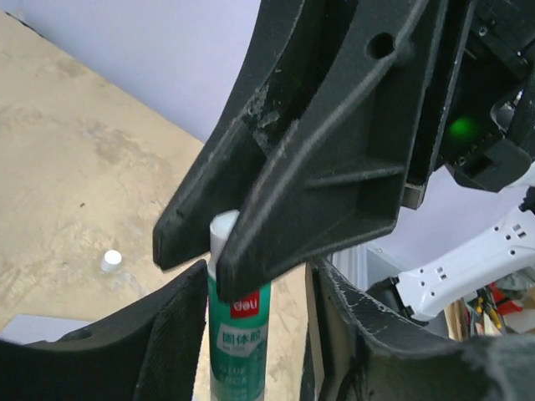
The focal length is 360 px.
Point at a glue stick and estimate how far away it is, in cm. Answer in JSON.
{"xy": [238, 319], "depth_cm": 10.2}
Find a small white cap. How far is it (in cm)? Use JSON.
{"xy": [113, 256], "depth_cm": 43.7}
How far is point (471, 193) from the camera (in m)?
0.729
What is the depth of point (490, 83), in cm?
20.7
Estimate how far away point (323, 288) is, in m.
0.113
